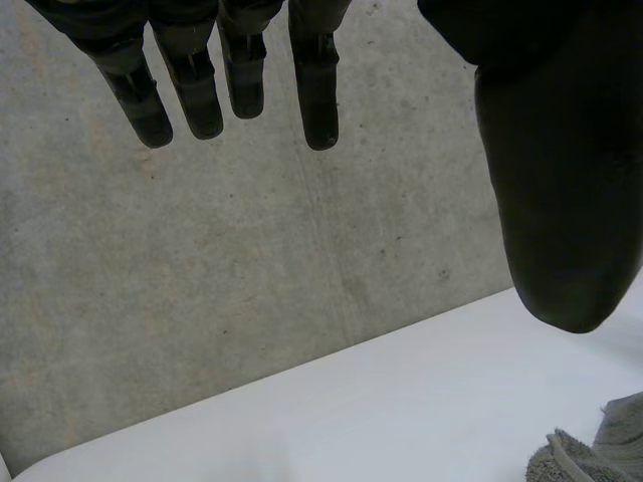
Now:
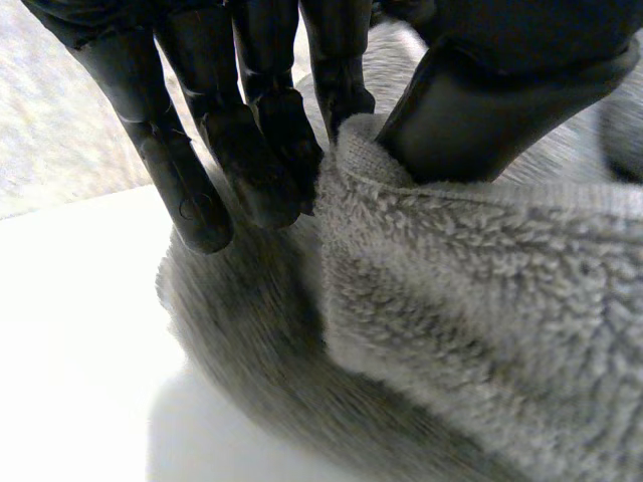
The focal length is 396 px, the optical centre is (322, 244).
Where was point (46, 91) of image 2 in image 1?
[292, 273]
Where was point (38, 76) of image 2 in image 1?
[288, 262]
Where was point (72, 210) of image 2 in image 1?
[319, 379]
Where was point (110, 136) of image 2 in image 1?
[334, 302]
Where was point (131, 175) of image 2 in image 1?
[348, 333]
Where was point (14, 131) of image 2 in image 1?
[268, 307]
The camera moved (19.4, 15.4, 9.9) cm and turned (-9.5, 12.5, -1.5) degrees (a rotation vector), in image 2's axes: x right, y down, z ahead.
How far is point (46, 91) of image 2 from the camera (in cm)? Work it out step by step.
Match in image 1: (292, 273)
Lens distortion: small
Corrected for the turn = (292, 273) rotated by (9.5, -12.5, 1.5) degrees = (202, 205)
Disparity in x = 202 − 46 = 156 px
Pixels from centre = 202 − 322 = -120 px
Depth = (focal length × move right − pixels from centre × move ahead) / disparity = (396 × 19.4 − (-120) × 9.9) / 156 = (7682.4 − (-1188)) / 156 = 8870.4 / 156 = 56.9 cm
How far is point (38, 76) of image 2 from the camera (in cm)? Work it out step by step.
Match in image 1: (288, 262)
Lens distortion: small
Corrected for the turn = (288, 262) rotated by (9.5, -12.5, 1.5) degrees = (198, 193)
Disparity in x = 198 − 38 = 160 px
Pixels from centre = 198 − 322 = -124 px
Depth = (focal length × move right − pixels from centre × move ahead) / disparity = (396 × 19.4 − (-124) × 9.9) / 160 = (7682.4 − (-1227.6)) / 160 = 8910 / 160 = 55.7 cm
